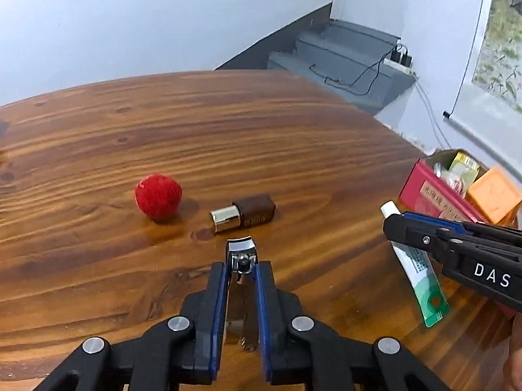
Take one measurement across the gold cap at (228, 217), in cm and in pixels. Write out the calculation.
Actual span: about 2.4 cm
Endpoints: (213, 222), (240, 215)
Span in the image = sqrt((240 - 213)^2 + (222 - 215)^2) = 28 px
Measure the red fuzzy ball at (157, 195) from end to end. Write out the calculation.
Actual span: about 3.8 cm
Endpoints: (150, 217), (164, 176)
Span in the image = sqrt((164 - 150)^2 + (217 - 176)^2) = 43 px
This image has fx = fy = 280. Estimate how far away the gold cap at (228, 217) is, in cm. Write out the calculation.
Distance from the camera = focal length * actual span / span in the image = 280 * 2.4 / 28 = 24.0 cm
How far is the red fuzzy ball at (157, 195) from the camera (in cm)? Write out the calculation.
Distance from the camera = focal length * actual span / span in the image = 280 * 3.8 / 43 = 24.7 cm
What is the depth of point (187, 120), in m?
0.41
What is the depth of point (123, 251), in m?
0.21
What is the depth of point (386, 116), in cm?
129.6
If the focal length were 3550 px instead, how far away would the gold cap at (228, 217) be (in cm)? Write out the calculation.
Distance from the camera = focal length * actual span / span in the image = 3550 * 2.4 / 28 = 304.3 cm
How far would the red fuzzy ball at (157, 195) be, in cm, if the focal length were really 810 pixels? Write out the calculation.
Distance from the camera = focal length * actual span / span in the image = 810 * 3.8 / 43 = 71.6 cm
